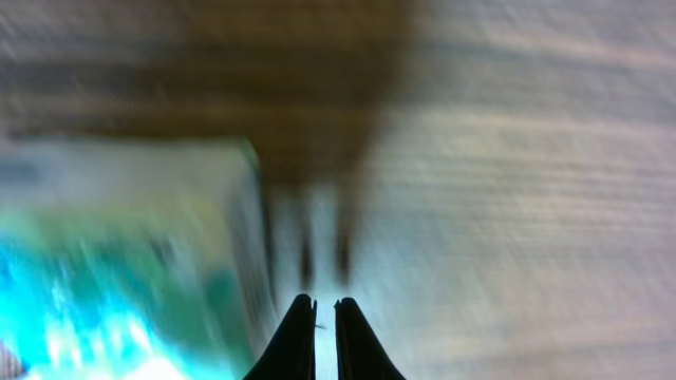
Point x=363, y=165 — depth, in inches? 3 in
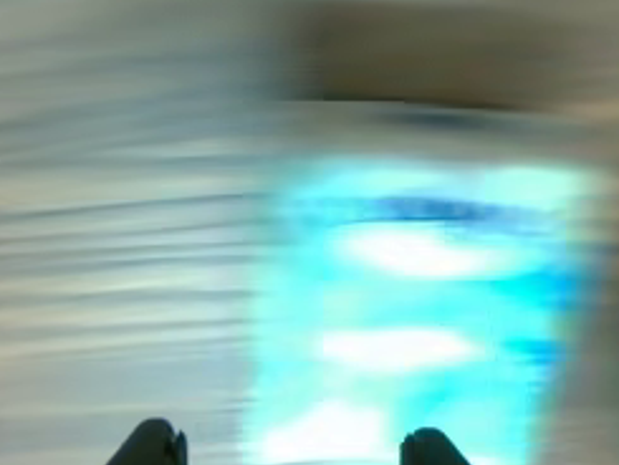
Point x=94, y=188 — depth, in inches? 6 in
